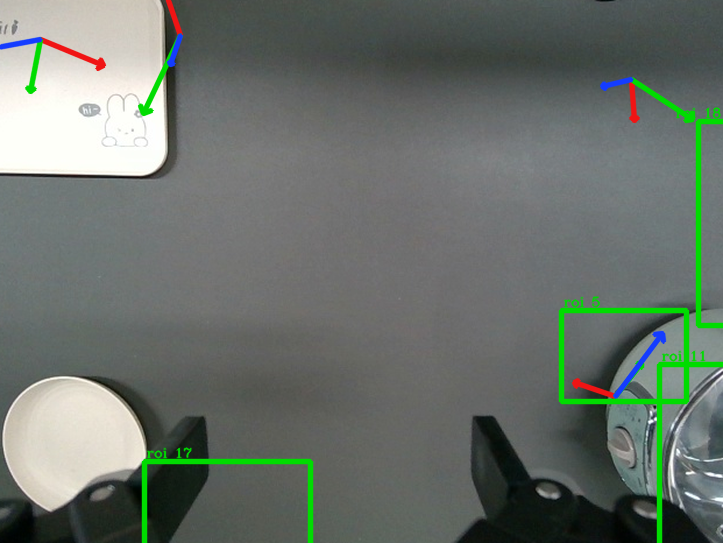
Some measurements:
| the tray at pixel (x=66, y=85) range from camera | 0.55 m |
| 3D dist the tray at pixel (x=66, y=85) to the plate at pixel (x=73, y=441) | 0.47 m |
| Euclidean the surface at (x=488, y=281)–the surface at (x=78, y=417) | 0.57 m |
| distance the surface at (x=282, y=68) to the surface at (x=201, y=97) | 0.10 m |
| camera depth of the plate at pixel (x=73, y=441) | 0.61 m |
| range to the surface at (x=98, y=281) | 0.58 m |
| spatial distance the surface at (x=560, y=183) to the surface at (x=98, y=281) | 0.58 m |
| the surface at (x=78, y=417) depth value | 0.61 m |
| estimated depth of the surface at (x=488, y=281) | 0.53 m |
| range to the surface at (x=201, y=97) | 0.54 m |
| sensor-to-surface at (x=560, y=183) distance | 0.51 m |
